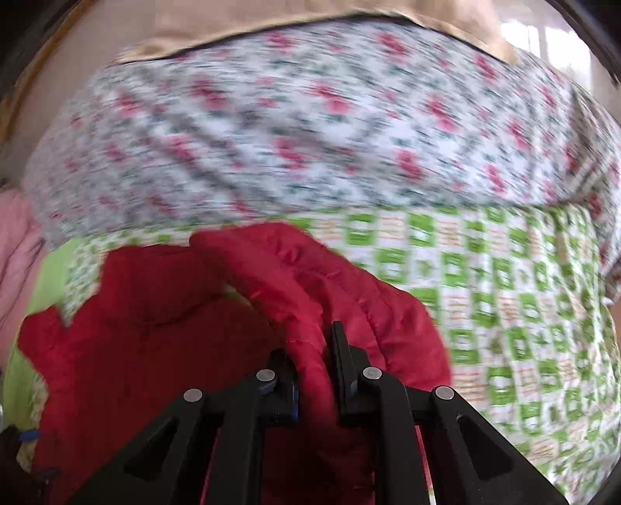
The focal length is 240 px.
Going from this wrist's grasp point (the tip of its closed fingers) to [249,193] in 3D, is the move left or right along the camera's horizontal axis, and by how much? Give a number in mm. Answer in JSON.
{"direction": "left", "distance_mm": 88}

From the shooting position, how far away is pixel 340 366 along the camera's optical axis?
8.1 centimetres

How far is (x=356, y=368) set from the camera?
0.270 feet

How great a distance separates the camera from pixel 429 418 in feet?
0.20

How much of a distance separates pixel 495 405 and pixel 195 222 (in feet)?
1.59

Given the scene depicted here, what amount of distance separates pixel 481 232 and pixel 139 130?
504 millimetres

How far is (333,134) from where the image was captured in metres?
0.24

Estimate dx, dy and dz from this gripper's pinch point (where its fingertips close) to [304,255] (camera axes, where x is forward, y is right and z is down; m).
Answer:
(0.027, -0.008, -0.043)

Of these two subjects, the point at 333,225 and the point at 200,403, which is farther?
the point at 333,225

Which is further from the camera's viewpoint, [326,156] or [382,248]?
[382,248]

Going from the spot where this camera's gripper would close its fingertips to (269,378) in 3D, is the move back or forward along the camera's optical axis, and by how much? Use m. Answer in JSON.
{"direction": "back", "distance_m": 0.055}

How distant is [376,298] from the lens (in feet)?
0.44

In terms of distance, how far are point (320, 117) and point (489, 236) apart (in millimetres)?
276

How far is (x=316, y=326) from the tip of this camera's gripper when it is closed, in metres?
0.03

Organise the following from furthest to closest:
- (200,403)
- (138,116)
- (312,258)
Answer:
(138,116) → (312,258) → (200,403)

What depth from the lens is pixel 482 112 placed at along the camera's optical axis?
213 millimetres

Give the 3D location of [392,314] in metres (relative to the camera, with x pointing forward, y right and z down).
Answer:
(0.128, 0.044, 0.028)

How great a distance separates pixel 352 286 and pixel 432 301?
0.571 ft

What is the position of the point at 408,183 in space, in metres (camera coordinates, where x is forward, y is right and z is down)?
(0.267, 0.115, -0.101)

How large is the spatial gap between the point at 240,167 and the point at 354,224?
0.17m

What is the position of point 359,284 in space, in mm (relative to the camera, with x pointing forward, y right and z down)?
(142, 27, 11)

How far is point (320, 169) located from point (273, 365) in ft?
0.79

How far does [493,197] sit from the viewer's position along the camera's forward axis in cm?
26.1

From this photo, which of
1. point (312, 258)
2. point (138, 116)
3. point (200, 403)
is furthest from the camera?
point (138, 116)

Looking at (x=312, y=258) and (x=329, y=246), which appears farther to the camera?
(x=329, y=246)

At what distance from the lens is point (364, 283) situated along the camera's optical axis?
0.14 meters

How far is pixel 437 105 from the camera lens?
8.75 inches
